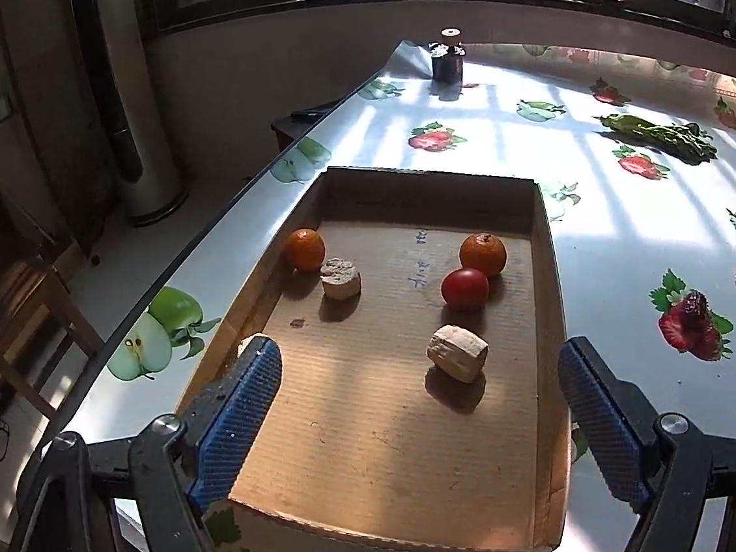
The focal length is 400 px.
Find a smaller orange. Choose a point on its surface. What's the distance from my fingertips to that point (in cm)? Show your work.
Where the fingertips would meet: at (419, 335), depth ~ 13.1 cm
Smaller orange: at (481, 251), depth ~ 28.6 cm
Ahead = object depth - fingertip depth = 28.6 - 13.1 = 15.5 cm
Right of the fingertips ~ 4.4 cm
Down from the fingertips ~ -1.9 cm
Straight-line distance = sqrt(ahead**2 + right**2 + down**2) = sqrt(15.5**2 + 4.4**2 + (-1.9)**2) = 16.2 cm
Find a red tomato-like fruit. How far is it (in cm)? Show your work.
Position in the image: (463, 290)
Edges: (441, 289), (488, 289)
Size in the image = 488 - 441 = 47 px
True size ~ 3.2 cm
Distance = focal length * true size / size in the image = 400 * 3.2 / 47 = 27.2 cm
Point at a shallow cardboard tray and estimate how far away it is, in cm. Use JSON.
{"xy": [376, 451], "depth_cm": 19.6}
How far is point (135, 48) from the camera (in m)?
1.319
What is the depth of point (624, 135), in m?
0.509
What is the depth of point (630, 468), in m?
0.062
